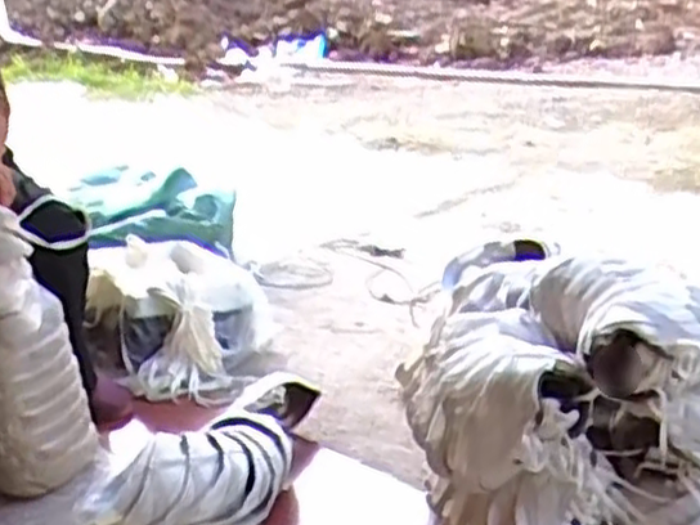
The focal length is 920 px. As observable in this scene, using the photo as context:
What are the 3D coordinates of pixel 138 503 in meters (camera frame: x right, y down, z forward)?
(-0.282, 0.322, 1.226)

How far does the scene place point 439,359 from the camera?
52.25 inches

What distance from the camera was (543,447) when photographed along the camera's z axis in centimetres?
114.3

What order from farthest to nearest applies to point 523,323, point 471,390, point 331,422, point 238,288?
point 238,288 > point 331,422 > point 523,323 > point 471,390

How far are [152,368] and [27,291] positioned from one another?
1.432 ft

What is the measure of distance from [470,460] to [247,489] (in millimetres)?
328

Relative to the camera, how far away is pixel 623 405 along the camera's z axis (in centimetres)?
118.7

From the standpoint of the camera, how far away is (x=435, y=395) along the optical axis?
1.25m

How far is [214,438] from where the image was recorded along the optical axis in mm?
1319

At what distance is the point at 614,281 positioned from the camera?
4.128 ft

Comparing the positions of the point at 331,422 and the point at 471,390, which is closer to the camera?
the point at 471,390

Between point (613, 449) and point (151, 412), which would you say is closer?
point (613, 449)

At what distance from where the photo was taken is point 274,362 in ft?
6.27

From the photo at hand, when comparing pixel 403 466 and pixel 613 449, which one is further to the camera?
pixel 403 466

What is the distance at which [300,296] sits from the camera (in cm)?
224.3

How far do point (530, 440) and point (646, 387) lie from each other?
16.7 centimetres

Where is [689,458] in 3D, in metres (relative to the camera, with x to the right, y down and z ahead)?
(0.437, 0.253, 1.176)

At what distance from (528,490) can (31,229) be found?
0.81 metres

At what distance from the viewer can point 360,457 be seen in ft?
4.98

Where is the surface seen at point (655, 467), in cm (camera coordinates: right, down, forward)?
(40.6, 27.3, 121.5)

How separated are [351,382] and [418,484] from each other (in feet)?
1.47

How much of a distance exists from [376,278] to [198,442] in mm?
1243

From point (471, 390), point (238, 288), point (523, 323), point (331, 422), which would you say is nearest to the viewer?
point (471, 390)
